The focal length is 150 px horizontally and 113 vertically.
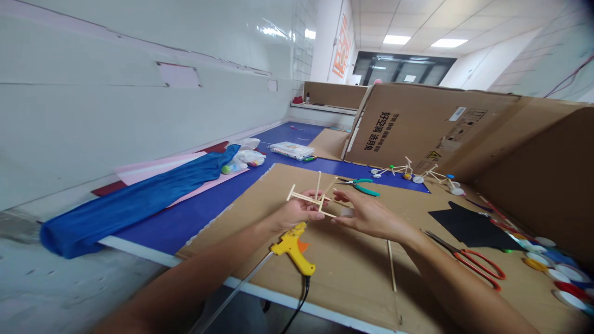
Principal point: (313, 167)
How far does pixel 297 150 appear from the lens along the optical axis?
76.4cm

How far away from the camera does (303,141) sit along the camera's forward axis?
0.974m

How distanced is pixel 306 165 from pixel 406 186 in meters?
0.470

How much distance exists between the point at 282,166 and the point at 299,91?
4.291 feet

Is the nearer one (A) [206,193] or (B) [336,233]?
(B) [336,233]

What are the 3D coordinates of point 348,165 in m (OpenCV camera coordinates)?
(0.185, -0.013, 0.765)

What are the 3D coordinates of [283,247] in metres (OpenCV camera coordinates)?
(-0.068, 0.238, 0.322)

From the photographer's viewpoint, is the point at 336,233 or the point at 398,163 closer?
the point at 336,233

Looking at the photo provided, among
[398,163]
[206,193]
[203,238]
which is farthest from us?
[398,163]

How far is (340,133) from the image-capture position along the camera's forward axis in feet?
3.982

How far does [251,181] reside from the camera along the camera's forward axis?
538 mm

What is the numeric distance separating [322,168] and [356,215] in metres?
0.479

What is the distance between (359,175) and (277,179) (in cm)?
38.3

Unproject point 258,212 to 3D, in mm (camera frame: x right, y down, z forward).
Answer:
(-161, 176, 420)

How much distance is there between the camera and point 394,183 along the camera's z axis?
63.3 cm

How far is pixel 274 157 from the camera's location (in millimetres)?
754

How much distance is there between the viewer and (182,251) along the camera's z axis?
0.316 metres

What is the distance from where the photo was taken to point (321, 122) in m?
1.390

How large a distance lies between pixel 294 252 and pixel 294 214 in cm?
11.8

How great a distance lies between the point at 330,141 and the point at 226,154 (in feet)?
2.135

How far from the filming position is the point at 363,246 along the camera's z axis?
36.2 cm

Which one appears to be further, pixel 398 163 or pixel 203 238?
pixel 398 163

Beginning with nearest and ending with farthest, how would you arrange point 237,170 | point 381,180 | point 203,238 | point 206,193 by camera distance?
point 203,238
point 206,193
point 237,170
point 381,180
